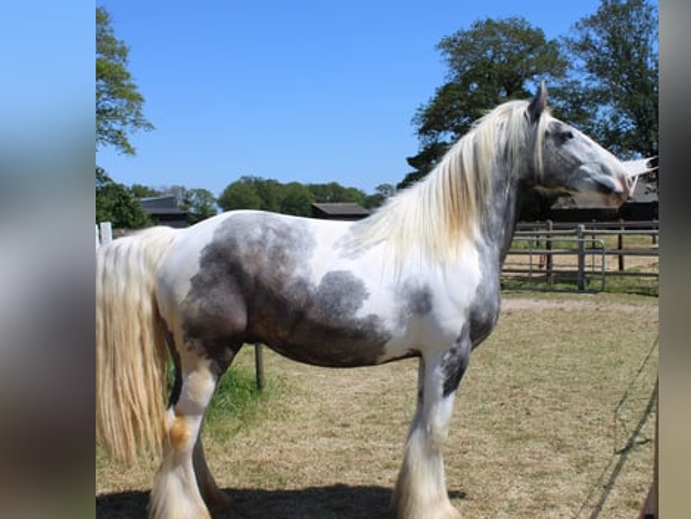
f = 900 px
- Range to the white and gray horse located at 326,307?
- around 3.490 m
